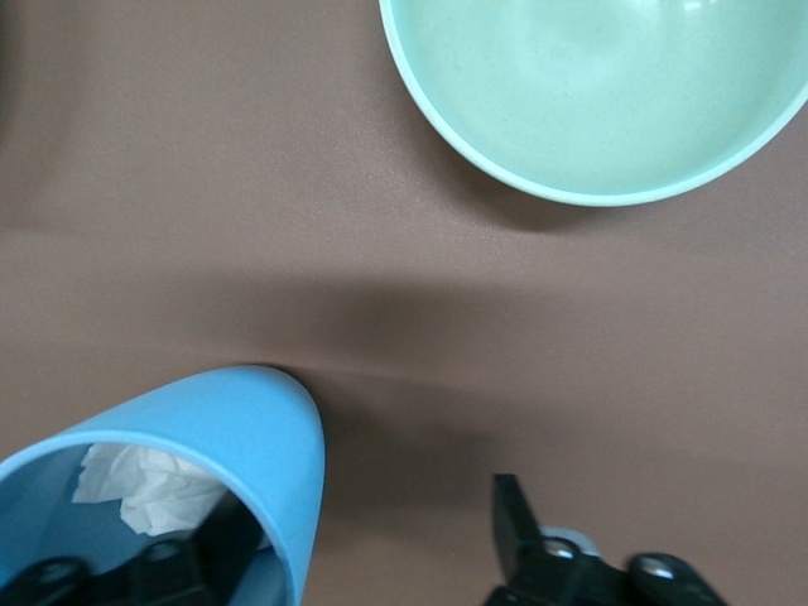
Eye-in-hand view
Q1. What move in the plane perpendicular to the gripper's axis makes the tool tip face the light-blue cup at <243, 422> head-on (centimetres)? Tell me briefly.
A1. 3.5 cm to the left and 3.4 cm up, roughly.

